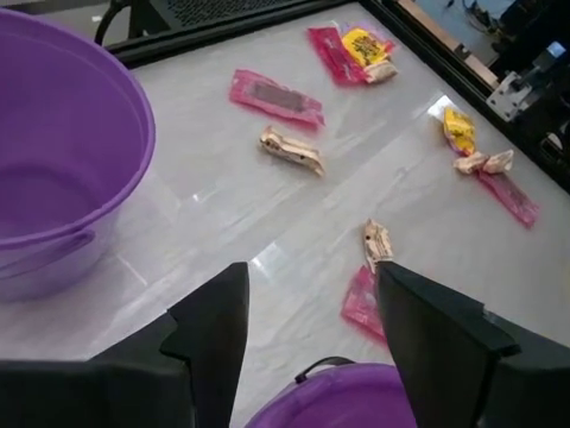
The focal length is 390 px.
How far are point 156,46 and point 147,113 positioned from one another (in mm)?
221

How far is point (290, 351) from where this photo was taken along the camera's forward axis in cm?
29.9

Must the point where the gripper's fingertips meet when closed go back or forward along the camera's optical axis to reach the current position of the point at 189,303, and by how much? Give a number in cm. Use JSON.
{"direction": "back", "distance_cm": 3.2}

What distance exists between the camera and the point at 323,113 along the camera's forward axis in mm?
470

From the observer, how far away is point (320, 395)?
14.9cm

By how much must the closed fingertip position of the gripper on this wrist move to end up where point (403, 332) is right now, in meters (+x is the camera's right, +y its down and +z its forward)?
(0.019, 0.006, -0.023)

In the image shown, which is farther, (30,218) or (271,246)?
(271,246)

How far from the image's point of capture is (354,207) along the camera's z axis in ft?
1.341

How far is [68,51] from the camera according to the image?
22.3 centimetres

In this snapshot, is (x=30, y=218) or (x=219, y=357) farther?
(x=30, y=218)

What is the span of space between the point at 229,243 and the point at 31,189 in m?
0.153

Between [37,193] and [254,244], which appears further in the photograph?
[254,244]

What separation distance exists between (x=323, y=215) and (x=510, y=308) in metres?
0.237

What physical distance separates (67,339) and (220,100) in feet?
0.891

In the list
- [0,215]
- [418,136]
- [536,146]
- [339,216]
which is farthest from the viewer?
[536,146]

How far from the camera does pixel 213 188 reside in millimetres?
348

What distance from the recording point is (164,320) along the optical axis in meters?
0.071

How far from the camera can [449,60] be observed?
2.261ft

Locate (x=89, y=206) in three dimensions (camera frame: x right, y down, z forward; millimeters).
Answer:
(-147, -6, 286)

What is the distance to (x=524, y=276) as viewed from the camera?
1.529 feet

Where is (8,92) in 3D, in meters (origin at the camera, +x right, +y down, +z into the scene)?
(-0.172, -0.076, 0.235)

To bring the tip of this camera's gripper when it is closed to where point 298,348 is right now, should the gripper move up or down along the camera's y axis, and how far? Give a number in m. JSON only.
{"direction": "down", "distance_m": 0.086}

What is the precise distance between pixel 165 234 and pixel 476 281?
1.102 feet

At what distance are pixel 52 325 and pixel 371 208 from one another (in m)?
0.309

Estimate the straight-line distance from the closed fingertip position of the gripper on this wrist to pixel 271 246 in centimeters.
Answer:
23.3

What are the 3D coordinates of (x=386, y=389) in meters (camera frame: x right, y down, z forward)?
(0.045, 0.077, 0.169)

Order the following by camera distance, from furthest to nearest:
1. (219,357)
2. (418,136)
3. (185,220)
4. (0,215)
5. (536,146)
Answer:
(536,146) > (418,136) > (185,220) > (0,215) > (219,357)
